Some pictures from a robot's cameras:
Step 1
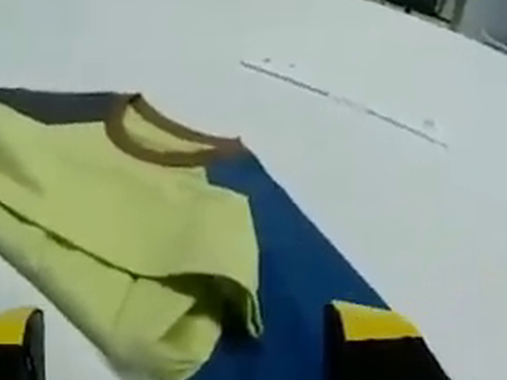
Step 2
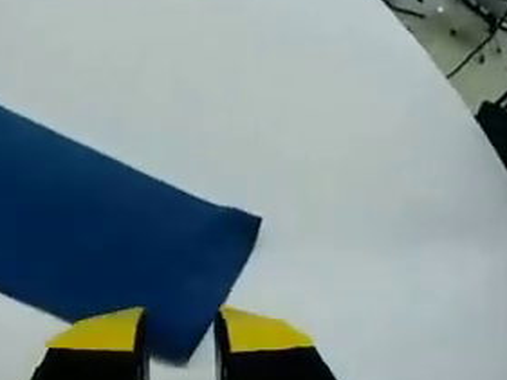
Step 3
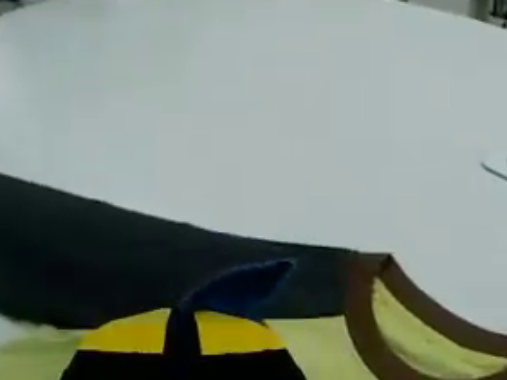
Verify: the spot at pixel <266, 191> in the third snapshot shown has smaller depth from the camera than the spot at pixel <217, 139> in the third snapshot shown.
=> yes
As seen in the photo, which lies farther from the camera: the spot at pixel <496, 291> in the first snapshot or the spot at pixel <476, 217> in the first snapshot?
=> the spot at pixel <476, 217> in the first snapshot
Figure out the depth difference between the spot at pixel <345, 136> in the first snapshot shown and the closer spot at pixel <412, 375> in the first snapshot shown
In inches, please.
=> roughly 12.3 in
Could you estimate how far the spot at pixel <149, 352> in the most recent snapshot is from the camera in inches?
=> roughly 3.3 in
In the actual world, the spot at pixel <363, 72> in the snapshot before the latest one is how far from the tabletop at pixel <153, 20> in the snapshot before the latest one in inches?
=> roughly 7.8 in
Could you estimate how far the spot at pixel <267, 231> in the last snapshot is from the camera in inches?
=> roughly 11.0 in
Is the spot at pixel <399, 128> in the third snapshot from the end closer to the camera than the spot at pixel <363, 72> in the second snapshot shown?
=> no
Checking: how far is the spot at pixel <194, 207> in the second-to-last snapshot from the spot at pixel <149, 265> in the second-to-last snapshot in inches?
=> roughly 1.6 in
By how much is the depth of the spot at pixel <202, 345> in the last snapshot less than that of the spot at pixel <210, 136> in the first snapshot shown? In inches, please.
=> 10.1 in
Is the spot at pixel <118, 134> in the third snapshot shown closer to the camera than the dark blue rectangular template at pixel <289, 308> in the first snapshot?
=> no
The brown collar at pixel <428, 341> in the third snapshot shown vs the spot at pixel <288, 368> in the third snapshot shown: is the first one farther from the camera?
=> yes
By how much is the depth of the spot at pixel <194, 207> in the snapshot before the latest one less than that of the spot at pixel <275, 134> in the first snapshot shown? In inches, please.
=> 7.0 in
